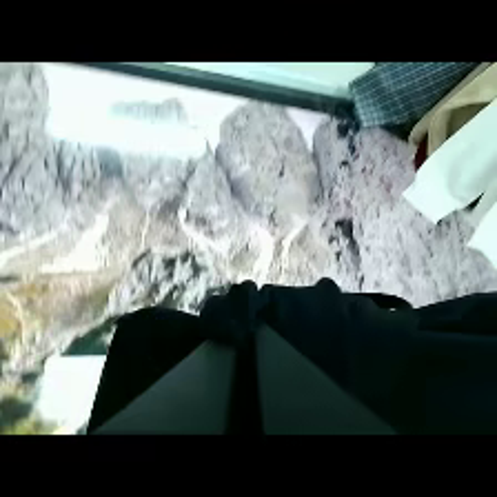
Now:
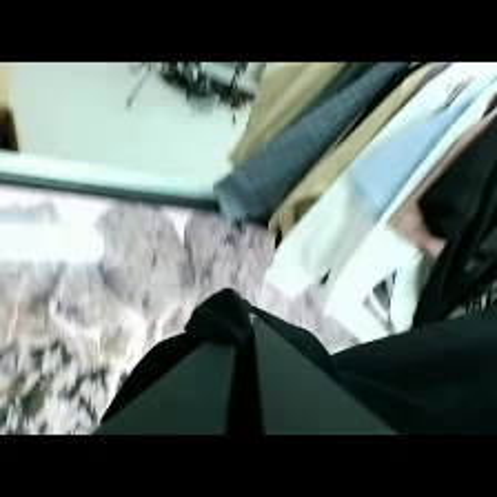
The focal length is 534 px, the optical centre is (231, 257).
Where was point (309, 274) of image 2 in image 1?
[455, 197]
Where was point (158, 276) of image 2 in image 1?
[285, 189]
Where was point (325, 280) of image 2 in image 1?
[473, 206]
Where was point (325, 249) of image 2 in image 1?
[479, 171]
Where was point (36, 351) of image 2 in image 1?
[168, 261]
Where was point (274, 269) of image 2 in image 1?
[413, 189]
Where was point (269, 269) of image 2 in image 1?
[407, 189]
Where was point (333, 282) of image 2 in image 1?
[487, 210]
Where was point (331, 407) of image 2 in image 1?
on the gripper
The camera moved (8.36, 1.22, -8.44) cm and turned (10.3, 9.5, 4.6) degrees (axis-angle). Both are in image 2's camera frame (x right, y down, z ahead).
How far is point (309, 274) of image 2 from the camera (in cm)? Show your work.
Same point in image 1: (455, 197)
Lens distortion: small
With the camera's turn undone = (455, 197) rotated by (-10.3, -9.5, -4.6) degrees = (354, 281)
Parallax in x = 354 - 309 = 45 px
Pixels from centre = 354 - 231 = 123 px
Depth = (focal length × move right - pixels from centre × move ahead) / parallax = (534 × 8.36 - 123 × (-8.44)) / 45 = (4464.24 - (-1038.12)) / 45 = 5502.36 / 45 = 122.3 cm
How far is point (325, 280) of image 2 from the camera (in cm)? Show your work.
Same point in image 1: (473, 206)
Lens distortion: small
With the camera's turn undone = (473, 206) rotated by (-10.3, -9.5, -4.6) degrees = (371, 288)
Parallax in x = 371 - 325 = 46 px
Pixels from centre = 371 - 231 = 140 px
Depth = (focal length × move right - pixels from centre × move ahead) / parallax = (534 × 8.36 - 140 × (-8.44)) / 46 = (4464.24 - (-1181.6)) / 46 = 5645.84 / 46 = 122.7 cm
